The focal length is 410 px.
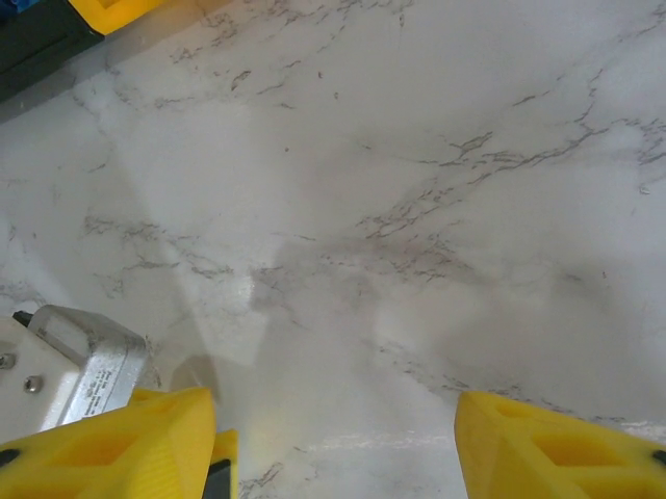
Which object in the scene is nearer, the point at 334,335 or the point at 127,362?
the point at 127,362

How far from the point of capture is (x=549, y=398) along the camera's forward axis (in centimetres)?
17.1

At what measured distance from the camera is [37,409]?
0.425 ft

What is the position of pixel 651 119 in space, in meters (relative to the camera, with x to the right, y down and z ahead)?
(0.121, -0.051, 0.154)

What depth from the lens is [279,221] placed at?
218 mm

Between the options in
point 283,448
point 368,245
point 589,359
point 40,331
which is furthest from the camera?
point 283,448

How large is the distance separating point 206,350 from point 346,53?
0.18 metres

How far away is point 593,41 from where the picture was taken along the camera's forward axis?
0.16 meters

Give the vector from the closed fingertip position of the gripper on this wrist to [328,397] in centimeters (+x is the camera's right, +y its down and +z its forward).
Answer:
(-0.3, 3.9, 11.8)

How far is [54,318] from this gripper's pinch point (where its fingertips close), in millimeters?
108

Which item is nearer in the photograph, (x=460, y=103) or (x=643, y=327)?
(x=643, y=327)

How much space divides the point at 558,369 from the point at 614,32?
136 mm

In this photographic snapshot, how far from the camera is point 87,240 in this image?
0.907ft

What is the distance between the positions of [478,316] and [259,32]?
0.18 metres

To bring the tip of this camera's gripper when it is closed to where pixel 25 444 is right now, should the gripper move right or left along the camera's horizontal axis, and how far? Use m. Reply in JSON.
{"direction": "left", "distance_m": 0.051}

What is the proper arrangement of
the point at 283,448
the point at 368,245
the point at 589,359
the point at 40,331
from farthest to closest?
the point at 283,448 → the point at 368,245 → the point at 589,359 → the point at 40,331

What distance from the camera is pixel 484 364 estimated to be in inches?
7.12

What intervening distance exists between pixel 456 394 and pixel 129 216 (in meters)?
0.22

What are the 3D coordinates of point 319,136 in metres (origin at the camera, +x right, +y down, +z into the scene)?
(-0.006, -0.059, 0.207)

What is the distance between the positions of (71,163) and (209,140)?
0.12m

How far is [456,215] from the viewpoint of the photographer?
18.3cm

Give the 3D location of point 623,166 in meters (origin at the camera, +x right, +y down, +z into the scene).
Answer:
(0.114, -0.034, 0.158)

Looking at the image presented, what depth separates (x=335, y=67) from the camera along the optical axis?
0.665ft

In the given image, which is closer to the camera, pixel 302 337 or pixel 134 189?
pixel 302 337

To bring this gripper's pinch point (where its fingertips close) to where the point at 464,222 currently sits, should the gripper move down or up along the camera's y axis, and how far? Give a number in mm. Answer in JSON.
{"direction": "up", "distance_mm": 49}

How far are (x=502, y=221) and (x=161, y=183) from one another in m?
0.19

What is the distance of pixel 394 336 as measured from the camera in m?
0.20
